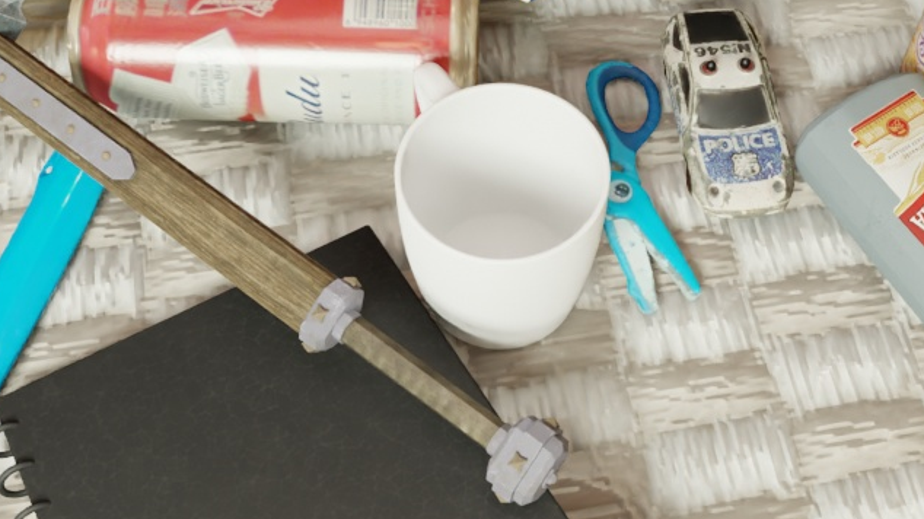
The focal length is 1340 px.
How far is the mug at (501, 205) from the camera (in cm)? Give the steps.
Endpoints: (501, 82), (501, 349)
Actual size ≈ 10.9 cm
Apparent size = 349 − 82 = 267 px
Distance = focal length × actual size ÷ apparent size = 1340 × 10.9 ÷ 267 = 54.7 cm
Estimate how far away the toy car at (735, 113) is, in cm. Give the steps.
Endpoints: (706, 8), (749, 215)
Actual size ≈ 9.7 cm
Apparent size = √((749 − 706)² + (215 − 8)²) = 211 px
Distance = focal length × actual size ÷ apparent size = 1340 × 9.7 ÷ 211 = 61.6 cm
